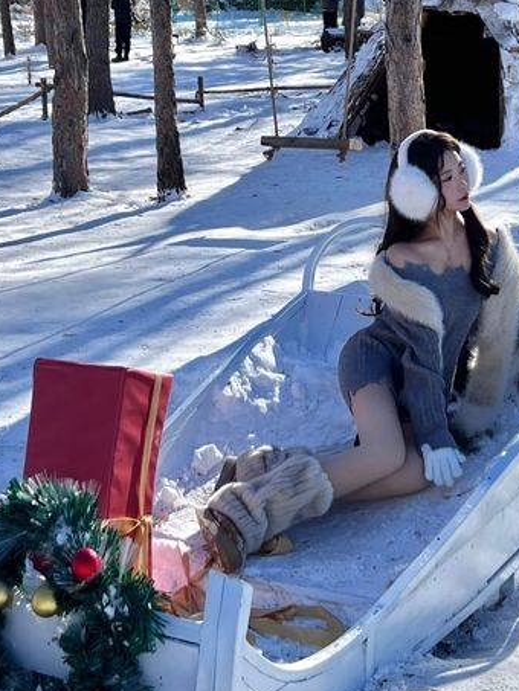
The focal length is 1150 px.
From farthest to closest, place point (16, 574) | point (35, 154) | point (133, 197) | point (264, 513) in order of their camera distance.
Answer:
point (35, 154)
point (133, 197)
point (264, 513)
point (16, 574)

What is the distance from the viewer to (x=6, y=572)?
8.54ft

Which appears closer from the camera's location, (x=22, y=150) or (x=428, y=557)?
(x=428, y=557)

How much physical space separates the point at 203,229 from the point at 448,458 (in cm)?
630

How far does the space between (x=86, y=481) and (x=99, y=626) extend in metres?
0.55

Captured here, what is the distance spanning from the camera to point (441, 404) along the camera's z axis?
143 inches

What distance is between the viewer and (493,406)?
157 inches

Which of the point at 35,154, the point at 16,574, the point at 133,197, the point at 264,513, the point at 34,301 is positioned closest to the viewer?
the point at 16,574

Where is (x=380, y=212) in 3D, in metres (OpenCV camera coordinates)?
(0.48, -0.52, 4.47)

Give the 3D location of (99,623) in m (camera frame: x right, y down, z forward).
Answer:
(-0.33, 0.58, 2.47)

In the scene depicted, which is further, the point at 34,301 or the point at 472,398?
the point at 34,301

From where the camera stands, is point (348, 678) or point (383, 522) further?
point (383, 522)

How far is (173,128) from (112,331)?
5.29 metres

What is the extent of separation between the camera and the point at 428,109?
15.4m

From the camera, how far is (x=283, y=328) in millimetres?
4805

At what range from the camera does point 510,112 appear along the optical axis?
13.1 meters

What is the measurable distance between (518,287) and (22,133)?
11757 millimetres

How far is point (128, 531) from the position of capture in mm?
2960

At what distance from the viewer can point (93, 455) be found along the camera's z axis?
297 cm

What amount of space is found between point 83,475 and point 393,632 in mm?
872

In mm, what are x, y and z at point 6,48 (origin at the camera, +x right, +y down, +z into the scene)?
(-5326, -6286, 24238)

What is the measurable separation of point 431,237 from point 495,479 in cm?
94

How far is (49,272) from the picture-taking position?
296 inches
